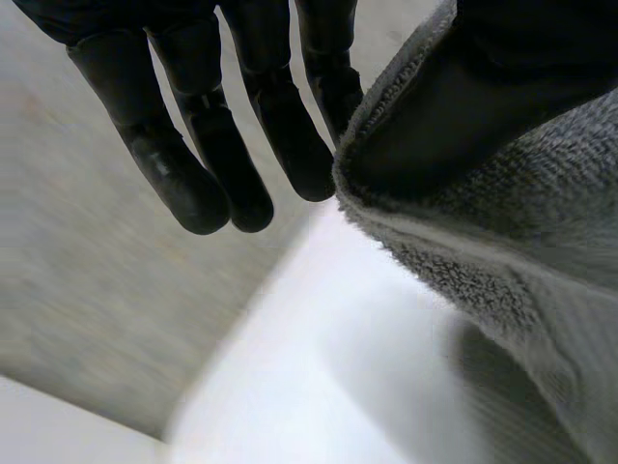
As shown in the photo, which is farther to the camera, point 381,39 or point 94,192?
point 381,39

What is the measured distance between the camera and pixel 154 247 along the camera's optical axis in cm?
55.8

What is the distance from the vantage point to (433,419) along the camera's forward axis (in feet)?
0.91

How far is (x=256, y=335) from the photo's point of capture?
1.858 ft

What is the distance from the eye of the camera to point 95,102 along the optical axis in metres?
0.51

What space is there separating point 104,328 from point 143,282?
0.276 ft

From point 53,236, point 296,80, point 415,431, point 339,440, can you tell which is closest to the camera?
point 415,431

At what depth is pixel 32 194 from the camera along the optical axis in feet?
1.62

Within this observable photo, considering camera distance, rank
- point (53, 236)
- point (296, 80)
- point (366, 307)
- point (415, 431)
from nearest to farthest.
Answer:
point (415, 431) < point (366, 307) < point (53, 236) < point (296, 80)

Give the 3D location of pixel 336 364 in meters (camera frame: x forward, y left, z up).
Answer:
(0.393, -0.028, -0.135)

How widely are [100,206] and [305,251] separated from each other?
30.4 cm

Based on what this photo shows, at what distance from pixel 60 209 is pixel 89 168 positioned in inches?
2.63

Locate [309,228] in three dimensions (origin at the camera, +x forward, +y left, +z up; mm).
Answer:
(645, 1, 11)

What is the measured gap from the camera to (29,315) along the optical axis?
0.51 metres

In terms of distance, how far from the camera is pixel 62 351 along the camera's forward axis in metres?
0.53

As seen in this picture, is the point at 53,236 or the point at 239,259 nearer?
the point at 53,236

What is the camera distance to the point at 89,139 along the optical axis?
1.671 ft

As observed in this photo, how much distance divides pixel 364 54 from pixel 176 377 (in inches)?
24.15

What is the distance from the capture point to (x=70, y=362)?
0.54 meters

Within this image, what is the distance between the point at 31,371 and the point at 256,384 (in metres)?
0.32

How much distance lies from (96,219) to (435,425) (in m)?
0.49

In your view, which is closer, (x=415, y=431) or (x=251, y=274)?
(x=415, y=431)

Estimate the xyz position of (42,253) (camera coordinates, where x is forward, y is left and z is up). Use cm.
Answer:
(50.8, 36.1, -2.5)
